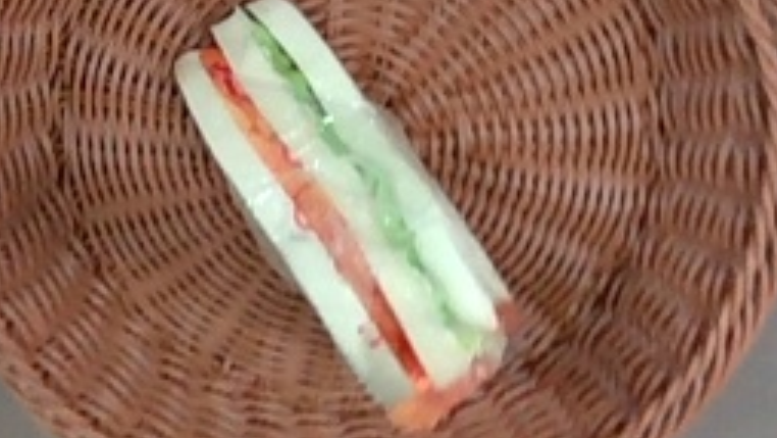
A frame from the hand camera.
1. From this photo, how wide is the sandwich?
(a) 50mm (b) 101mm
a
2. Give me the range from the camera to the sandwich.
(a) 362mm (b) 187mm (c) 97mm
a
